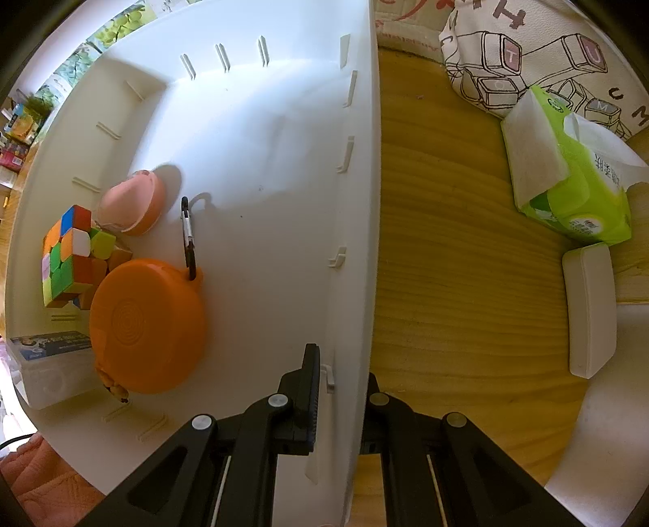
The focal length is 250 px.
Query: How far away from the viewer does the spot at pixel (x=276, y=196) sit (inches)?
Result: Roughly 6.6 in
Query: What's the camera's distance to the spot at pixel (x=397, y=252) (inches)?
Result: Roughly 6.9 in
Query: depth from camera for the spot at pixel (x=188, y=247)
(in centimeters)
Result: Roughly 15.4 cm
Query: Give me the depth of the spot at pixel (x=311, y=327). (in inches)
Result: Roughly 6.2 in
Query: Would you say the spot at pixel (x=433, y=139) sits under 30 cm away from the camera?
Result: Yes
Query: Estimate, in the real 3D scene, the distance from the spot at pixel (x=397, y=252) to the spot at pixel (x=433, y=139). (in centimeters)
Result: Roughly 11.1 cm
